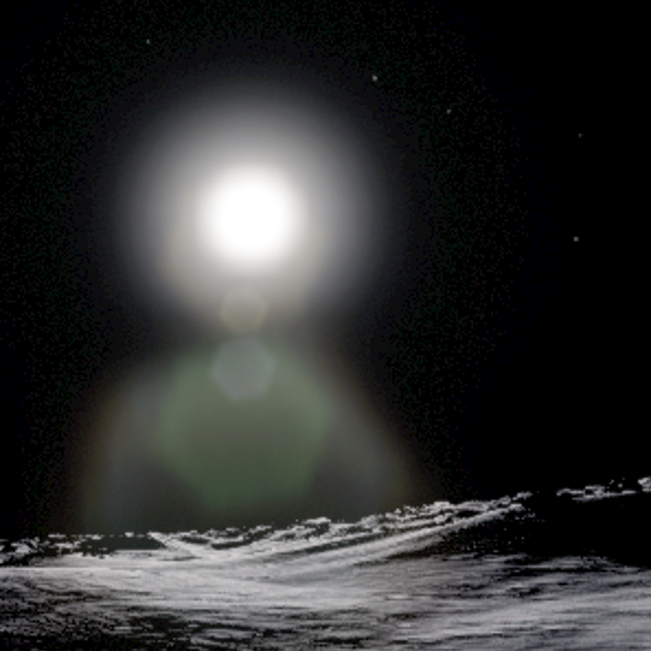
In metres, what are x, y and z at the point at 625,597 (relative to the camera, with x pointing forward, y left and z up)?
(21.06, -8.37, -7.99)

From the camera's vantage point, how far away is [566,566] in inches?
1061

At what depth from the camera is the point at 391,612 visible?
69.3ft

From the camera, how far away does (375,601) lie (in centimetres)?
2295

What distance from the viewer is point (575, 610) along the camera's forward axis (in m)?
19.8

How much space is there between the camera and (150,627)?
19.4 meters

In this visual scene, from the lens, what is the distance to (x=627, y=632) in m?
16.7

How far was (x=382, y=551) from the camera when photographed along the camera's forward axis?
36108mm

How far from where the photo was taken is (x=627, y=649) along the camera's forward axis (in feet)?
49.5

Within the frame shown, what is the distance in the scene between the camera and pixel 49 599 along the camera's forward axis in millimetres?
23386

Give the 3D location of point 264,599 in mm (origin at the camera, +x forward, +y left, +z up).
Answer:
(24431, 2331, -9926)

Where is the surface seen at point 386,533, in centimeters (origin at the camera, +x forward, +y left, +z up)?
(5068, -398, -1541)
